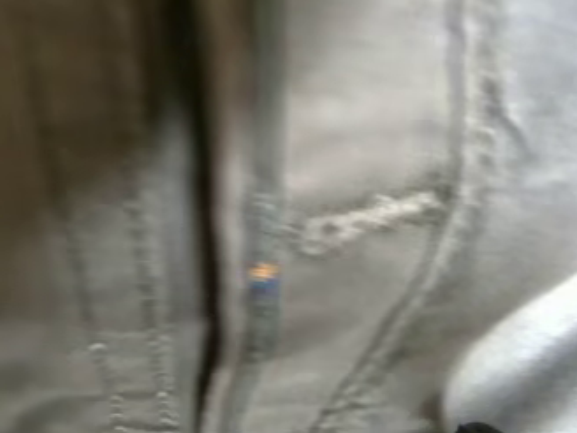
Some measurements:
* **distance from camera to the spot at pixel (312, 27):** 3.0 inches
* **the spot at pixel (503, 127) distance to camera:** 3.6 inches
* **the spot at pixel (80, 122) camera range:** 2.9 inches
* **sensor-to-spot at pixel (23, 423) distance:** 3.7 inches
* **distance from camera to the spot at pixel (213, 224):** 3.4 inches
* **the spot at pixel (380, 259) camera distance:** 3.9 inches
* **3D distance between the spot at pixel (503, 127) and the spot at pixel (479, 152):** 0.2 inches
